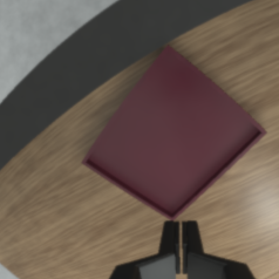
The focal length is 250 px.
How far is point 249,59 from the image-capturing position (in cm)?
25.8

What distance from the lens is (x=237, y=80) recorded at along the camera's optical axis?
0.885 feet

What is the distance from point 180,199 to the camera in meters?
0.34

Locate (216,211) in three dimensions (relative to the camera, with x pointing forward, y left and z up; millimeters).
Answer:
(349, -113, -107)

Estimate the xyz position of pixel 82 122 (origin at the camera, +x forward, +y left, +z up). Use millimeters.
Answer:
(320, 74, 23)

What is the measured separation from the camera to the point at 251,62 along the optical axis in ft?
0.85

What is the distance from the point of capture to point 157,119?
0.30m

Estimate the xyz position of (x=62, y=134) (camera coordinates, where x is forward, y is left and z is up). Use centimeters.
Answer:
(33.1, 10.4, 0.9)

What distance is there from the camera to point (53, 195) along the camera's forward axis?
378mm

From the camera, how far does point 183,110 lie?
0.958ft

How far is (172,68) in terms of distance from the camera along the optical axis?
274mm

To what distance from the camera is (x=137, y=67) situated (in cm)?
28.2
